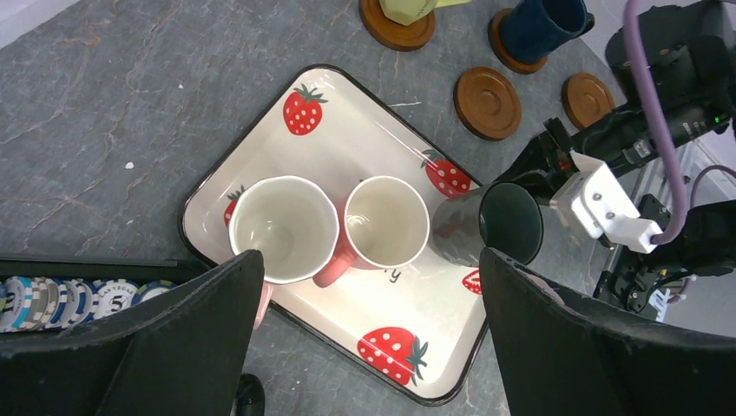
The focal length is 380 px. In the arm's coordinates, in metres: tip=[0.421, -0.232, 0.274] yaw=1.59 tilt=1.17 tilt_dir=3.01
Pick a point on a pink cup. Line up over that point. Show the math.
Pink cup: at (384, 216)
Spot straight below the gripper: (309, 280)
Offset right in the picture: about 0.087 m
Offset up in the picture: about 0.071 m
Picture right, in the arm's axes = (cos(yaw), sin(yaw)) = (cos(1.59), sin(1.59)) = (-0.019, 1.000)
Picture up, in the arm's axes = (-sin(yaw), cos(yaw)) = (-1.000, -0.019)
Move = offset right * picture right + offset up * picture up = 0.087 * (-0.019, 1.000) + 0.071 * (-1.000, -0.019) = (-0.073, 0.086) m
Goal = tip + move = (0.421, -0.232) + (-0.073, 0.086) = (0.348, -0.146) m
Length of the move = sqrt((-0.073)^2 + 0.086^2) = 0.113 m
Lined up to begin with (within 0.02 m)? 0.113 >= 0.02, so no
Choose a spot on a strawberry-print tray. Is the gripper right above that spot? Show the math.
Strawberry-print tray: at (399, 316)
Spot straight below the gripper: (309, 280)
Offset right in the picture: about 0.122 m
Offset up in the picture: about -0.030 m
Picture right, in the arm's axes = (cos(yaw), sin(yaw)) = (cos(1.59), sin(1.59)) = (-0.019, 1.000)
Picture up, in the arm's axes = (-sin(yaw), cos(yaw)) = (-1.000, -0.019)
Move = offset right * picture right + offset up * picture up = 0.122 * (-0.019, 1.000) + (-0.030) * (-1.000, -0.019) = (0.028, 0.123) m
Goal = tip + move = (0.421, -0.232) + (0.028, 0.123) = (0.449, -0.109) m
Length of the move = sqrt(0.028^2 + 0.123^2) = 0.126 m
Lined up (within 0.02 m)? 0.126 >= 0.02, so no
